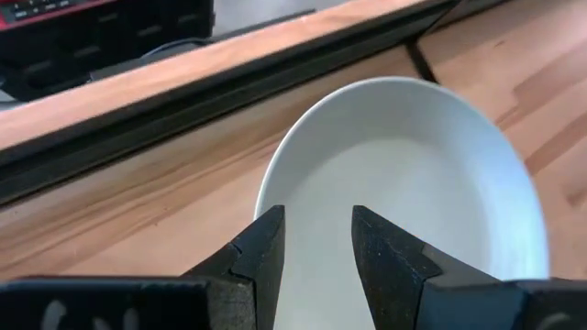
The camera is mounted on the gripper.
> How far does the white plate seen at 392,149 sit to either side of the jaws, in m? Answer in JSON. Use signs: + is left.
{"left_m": -0.06}
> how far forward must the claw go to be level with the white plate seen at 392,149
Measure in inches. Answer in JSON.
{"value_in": 4}
